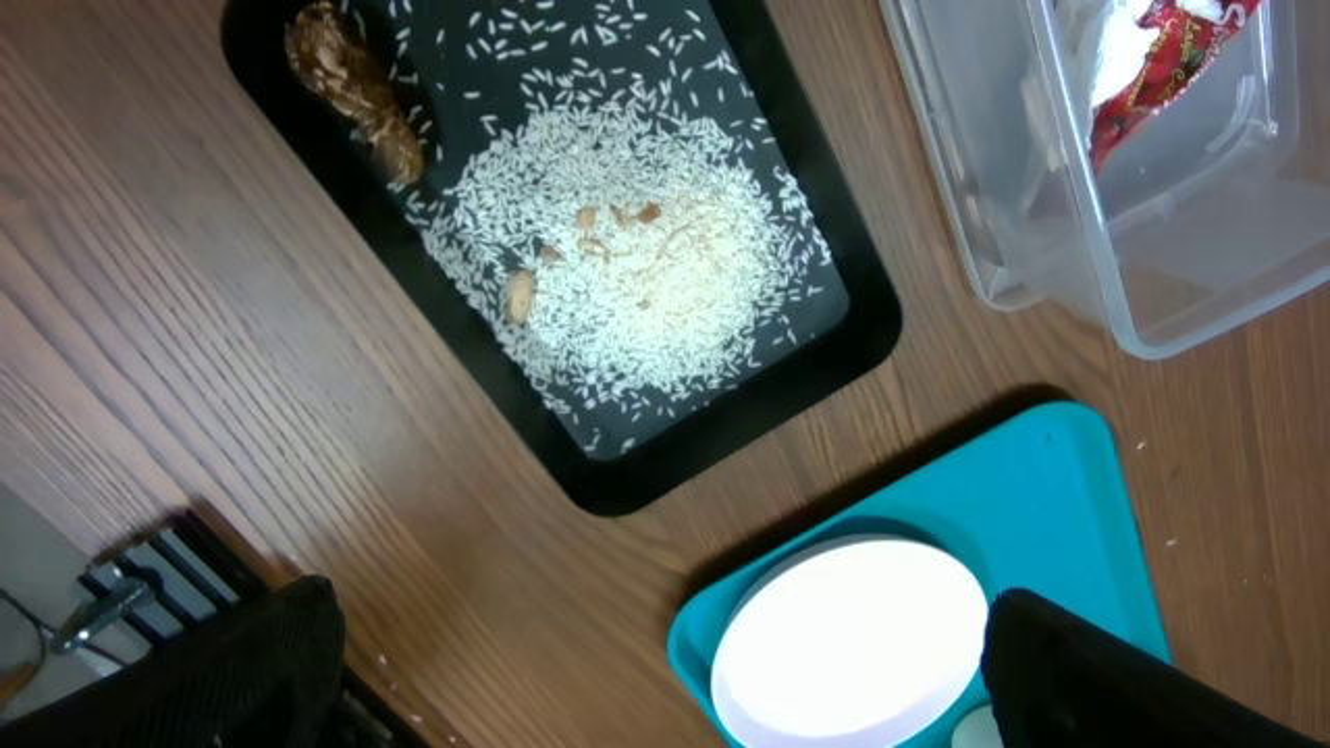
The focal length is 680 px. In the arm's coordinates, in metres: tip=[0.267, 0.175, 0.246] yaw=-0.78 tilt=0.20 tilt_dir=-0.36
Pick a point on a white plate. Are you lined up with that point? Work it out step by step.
White plate: at (853, 643)
Where the gripper would land: (571, 258)
Offset right in the picture ≈ 0.175 m
Offset up in the picture ≈ -0.264 m
Picture right, in the arm's axes = (cos(yaw), sin(yaw)) = (cos(-0.78), sin(-0.78)) = (0.711, -0.703)
Picture up, in the arm's axes = (-sin(yaw), cos(yaw)) = (0.703, 0.711)
Move = offset right × picture right + offset up × picture up = 0.175 × (0.711, -0.703) + (-0.264) × (0.703, 0.711) = (-0.061, -0.311) m
Target = tip + move = (0.267, 0.175) + (-0.061, -0.311) = (0.206, -0.136) m
Distance to move = √((-0.061)² + (-0.311)²) = 0.317 m
Lined up (within 0.02 m)? 0.317 ≥ 0.02, so no
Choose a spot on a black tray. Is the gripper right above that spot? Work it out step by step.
Black tray: at (612, 487)
Where the gripper would land: (571, 258)
Offset right in the picture ≈ 0.016 m
Offset up in the picture ≈ -0.126 m
Picture right, in the arm's axes = (cos(yaw), sin(yaw)) = (cos(-0.78), sin(-0.78)) = (0.711, -0.703)
Picture up, in the arm's axes = (-sin(yaw), cos(yaw)) = (0.703, 0.711)
Move = offset right × picture right + offset up × picture up = 0.016 × (0.711, -0.703) + (-0.126) × (0.703, 0.711) = (-0.077, -0.101) m
Target = tip + move = (0.267, 0.175) + (-0.077, -0.101) = (0.190, 0.074) m
Distance to move = √((-0.077)² + (-0.101)²) = 0.127 m
Lined up (within 0.02 m)? 0.127 ≥ 0.02, so no
